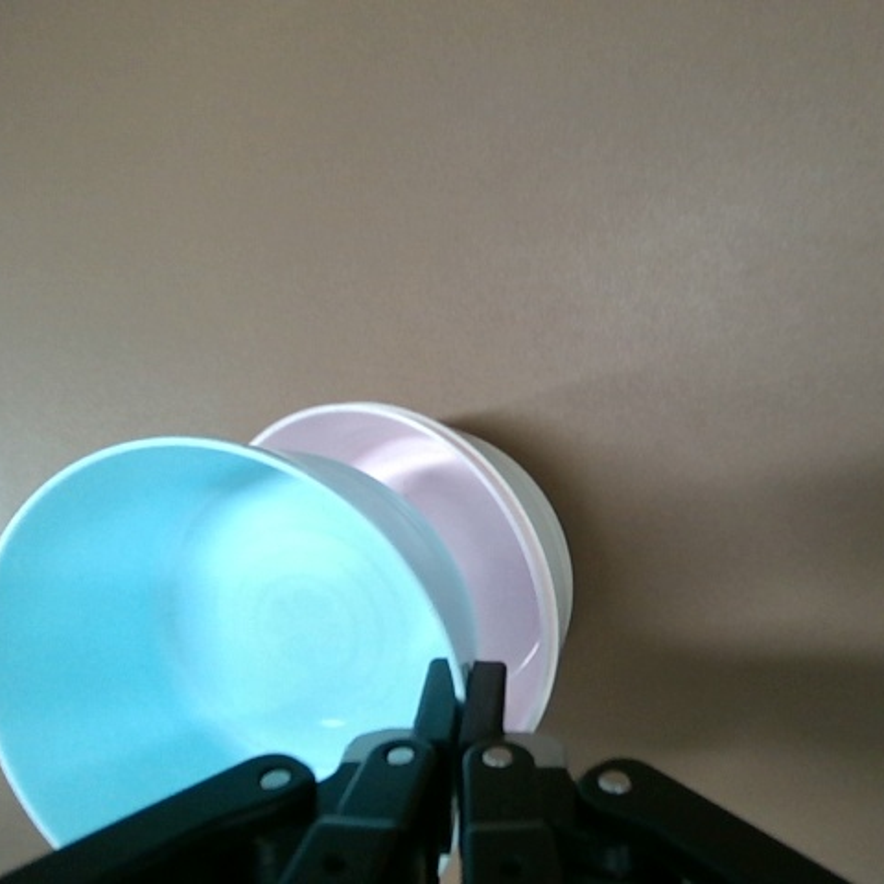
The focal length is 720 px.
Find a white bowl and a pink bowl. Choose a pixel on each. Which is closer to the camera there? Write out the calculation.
White bowl: pixel (551, 544), depth ≈ 21.4 cm
Pink bowl: pixel (479, 525), depth ≈ 23.6 cm
Compare the depths: 21.4 < 23.6
Answer: white bowl
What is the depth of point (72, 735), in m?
0.168
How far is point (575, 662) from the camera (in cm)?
23.5
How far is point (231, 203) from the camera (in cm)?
27.8
